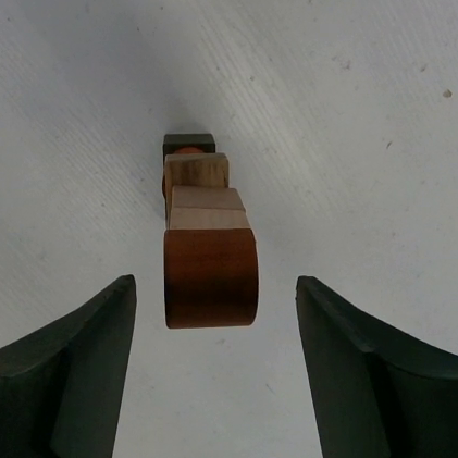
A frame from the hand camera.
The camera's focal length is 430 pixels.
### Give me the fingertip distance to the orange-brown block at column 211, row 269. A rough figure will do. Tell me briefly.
Approximately 1cm.

